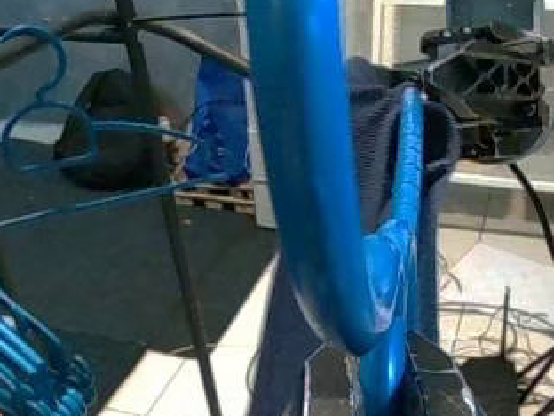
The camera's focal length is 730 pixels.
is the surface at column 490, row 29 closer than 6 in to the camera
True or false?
False.
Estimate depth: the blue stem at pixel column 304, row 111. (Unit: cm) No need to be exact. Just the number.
6
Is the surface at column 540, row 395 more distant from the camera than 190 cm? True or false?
False.
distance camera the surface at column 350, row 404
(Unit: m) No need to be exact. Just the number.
0.08
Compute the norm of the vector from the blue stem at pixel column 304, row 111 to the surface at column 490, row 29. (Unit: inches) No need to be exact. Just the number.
12
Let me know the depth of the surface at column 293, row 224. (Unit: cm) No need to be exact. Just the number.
6
